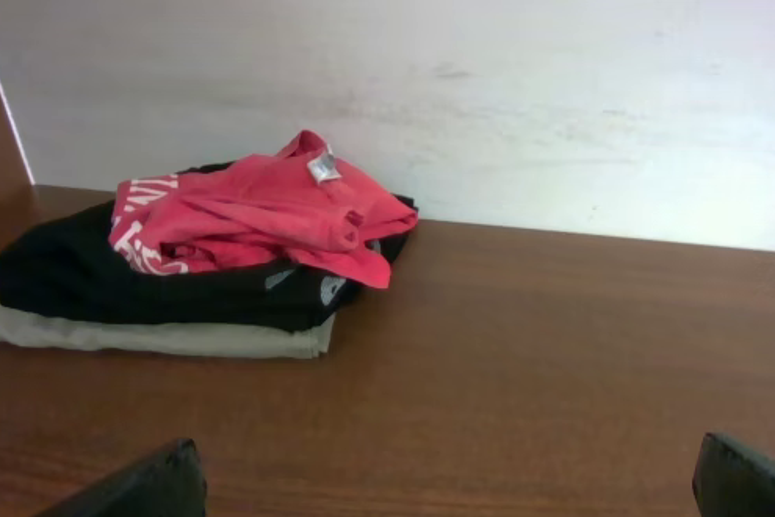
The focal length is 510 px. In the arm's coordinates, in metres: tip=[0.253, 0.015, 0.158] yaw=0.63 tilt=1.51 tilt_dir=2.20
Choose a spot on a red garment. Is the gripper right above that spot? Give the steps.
Red garment: pixel (249, 213)
Where the gripper would land: below the picture
Gap right in the picture ≈ -0.156 m
Gap up in the picture ≈ 0.309 m
Picture right, in the arm's axes = (cos(yaw), sin(yaw)) = (cos(0.63), sin(0.63)) = (0.808, 0.589)
Picture up, in the arm's axes = (-sin(yaw), cos(yaw)) = (-0.589, 0.808)
Move = gap right × picture right + gap up × picture up = -0.156 × (0.808, 0.589) + 0.309 × (-0.589, 0.808) = (-0.308, 0.158) m
Goal = tip + move = (0.253, 0.015) + (-0.308, 0.158) = (-0.055, 0.173) m
Distance to move = √((-0.308)² + 0.158²) = 0.346 m
Lined up (within 0.02 m)? 0.346 ≥ 0.02, so no
